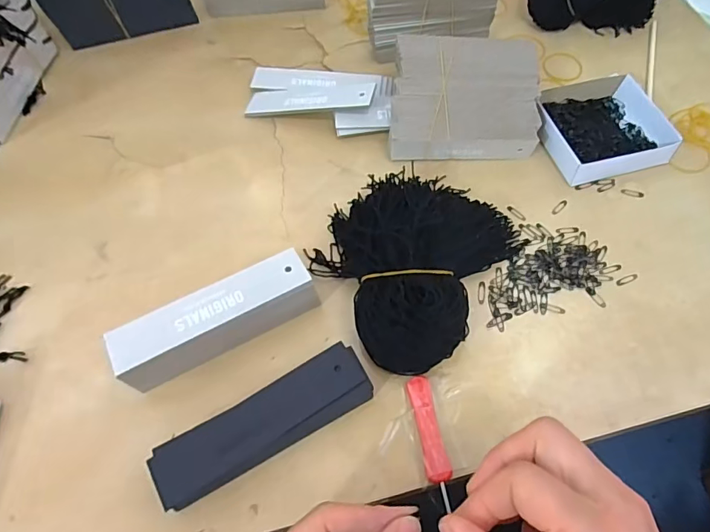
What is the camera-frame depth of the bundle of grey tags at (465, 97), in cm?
42.6
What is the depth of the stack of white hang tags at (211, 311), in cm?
31.5
